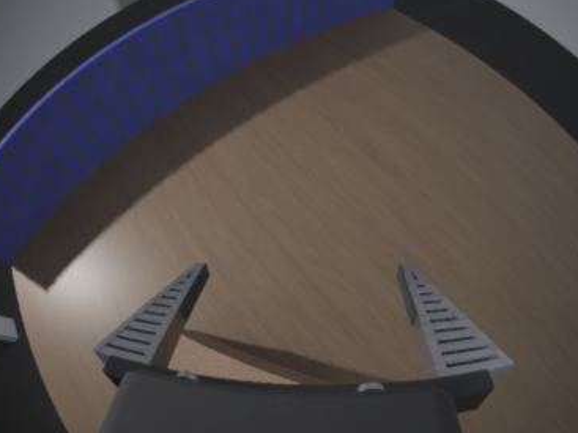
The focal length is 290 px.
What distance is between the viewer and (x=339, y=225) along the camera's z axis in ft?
1.267

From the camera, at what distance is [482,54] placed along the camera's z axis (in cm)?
172.6

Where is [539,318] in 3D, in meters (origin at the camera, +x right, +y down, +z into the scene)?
(0.368, 0.157, 0.290)

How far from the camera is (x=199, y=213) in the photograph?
0.416 m

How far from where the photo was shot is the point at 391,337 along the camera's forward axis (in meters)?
0.318

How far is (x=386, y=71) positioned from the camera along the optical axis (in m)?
0.512

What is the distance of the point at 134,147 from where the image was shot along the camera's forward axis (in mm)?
490

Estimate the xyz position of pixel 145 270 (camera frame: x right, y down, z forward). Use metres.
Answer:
(-0.216, 0.078, 0.388)

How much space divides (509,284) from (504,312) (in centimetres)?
4.4

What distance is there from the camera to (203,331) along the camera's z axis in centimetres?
34.5

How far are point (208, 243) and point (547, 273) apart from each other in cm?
52.9

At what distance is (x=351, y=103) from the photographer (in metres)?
0.479

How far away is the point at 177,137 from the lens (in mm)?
484

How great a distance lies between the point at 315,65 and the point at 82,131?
47.0 cm

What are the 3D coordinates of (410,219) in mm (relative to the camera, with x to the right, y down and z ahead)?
(171, 4, 379)

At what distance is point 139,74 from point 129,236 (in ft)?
0.903

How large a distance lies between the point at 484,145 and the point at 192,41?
0.562 metres

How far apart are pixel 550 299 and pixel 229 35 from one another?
733 millimetres
